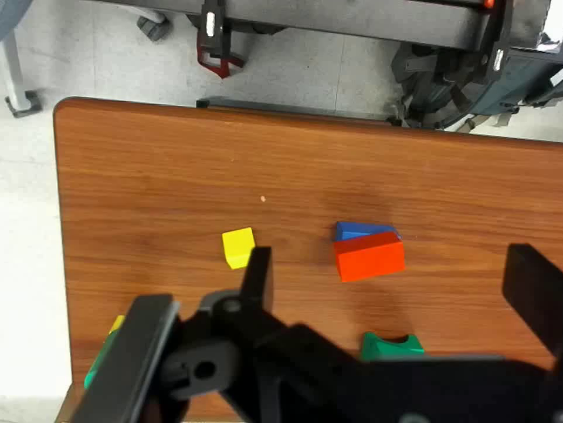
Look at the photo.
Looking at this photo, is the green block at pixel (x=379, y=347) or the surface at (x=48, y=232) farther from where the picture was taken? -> Probably the surface at (x=48, y=232).
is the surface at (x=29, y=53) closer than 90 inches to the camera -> yes
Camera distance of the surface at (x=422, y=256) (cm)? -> I'd estimate 45.7 centimetres.
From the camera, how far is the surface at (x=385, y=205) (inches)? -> It's roughly 17.2 inches from the lens.
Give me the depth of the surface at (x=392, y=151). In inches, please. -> About 16.5 inches from the camera.
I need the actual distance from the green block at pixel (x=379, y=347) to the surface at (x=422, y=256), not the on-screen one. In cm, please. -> My estimate is 10.9 centimetres.
